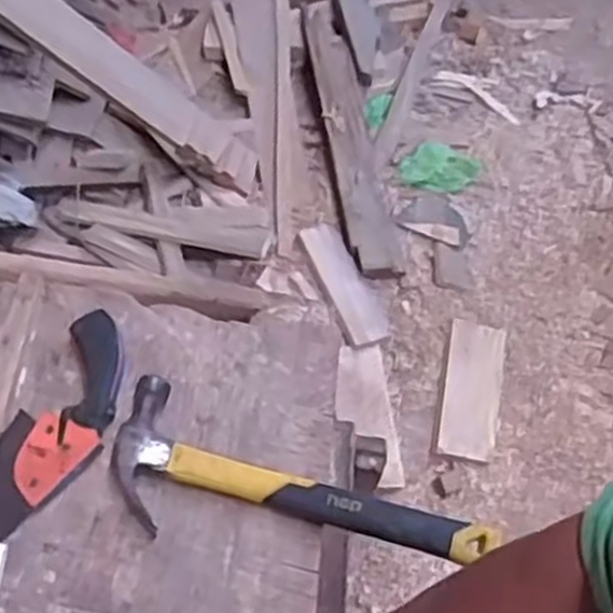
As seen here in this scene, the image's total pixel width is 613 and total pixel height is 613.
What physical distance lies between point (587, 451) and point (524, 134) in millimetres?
787

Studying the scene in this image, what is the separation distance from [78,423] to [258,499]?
0.169 meters

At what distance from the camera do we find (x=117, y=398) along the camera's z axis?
2.518ft

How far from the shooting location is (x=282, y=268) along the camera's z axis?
1.587 m

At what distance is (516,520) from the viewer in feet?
4.946

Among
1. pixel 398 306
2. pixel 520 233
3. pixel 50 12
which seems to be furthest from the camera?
pixel 520 233

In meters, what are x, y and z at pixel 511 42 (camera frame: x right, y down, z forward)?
(0.503, -0.647, 2.182)

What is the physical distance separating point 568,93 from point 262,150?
840 mm

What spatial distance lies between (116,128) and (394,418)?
798mm

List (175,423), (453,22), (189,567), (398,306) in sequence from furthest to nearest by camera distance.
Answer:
(453,22)
(398,306)
(175,423)
(189,567)

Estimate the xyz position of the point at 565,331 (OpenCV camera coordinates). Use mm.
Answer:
(508, 53, 1711)

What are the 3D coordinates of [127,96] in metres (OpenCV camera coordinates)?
(-0.299, -0.346, 1.439)

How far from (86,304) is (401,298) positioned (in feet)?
2.958

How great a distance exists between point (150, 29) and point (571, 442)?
1253 mm

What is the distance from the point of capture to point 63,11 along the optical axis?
1346 mm

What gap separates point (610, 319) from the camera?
68.35 inches

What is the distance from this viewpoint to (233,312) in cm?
89.6

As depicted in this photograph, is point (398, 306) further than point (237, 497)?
Yes

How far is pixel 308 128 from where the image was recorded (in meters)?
1.804

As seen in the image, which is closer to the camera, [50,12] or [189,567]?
[189,567]

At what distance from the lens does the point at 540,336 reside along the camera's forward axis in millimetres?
1697

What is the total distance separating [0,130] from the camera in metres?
1.559
